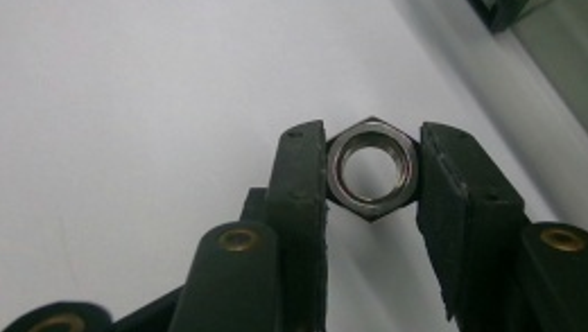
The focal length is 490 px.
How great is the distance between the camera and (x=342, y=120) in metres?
0.137

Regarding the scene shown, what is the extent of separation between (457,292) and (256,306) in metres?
0.035

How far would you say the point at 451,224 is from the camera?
7.8 centimetres

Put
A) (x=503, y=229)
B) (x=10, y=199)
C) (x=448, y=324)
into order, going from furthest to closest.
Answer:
(x=10, y=199), (x=448, y=324), (x=503, y=229)

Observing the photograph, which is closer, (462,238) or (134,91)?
(462,238)

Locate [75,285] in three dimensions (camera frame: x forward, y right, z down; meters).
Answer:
(0.138, -0.058, 0.032)

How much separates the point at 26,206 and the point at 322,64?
9.2 cm

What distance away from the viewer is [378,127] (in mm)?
95

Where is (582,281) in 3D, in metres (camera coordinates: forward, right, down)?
(0.059, 0.035, 0.014)

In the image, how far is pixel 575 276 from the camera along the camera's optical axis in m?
0.060

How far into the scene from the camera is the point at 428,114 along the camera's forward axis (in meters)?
0.135

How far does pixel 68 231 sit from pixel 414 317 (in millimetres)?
96

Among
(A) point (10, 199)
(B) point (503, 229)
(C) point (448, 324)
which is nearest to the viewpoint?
(B) point (503, 229)

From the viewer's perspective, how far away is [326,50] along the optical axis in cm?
14.2

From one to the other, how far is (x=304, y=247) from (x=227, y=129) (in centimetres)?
7.3

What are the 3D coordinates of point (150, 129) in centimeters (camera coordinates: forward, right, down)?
(14.4, -4.1, -1.1)

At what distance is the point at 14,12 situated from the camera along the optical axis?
0.513 feet

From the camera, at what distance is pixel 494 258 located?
72 mm

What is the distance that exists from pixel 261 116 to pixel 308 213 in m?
0.071

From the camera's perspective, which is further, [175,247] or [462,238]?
[175,247]

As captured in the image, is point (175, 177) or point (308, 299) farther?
point (175, 177)

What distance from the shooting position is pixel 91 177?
0.143 m

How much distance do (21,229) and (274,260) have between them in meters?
0.106
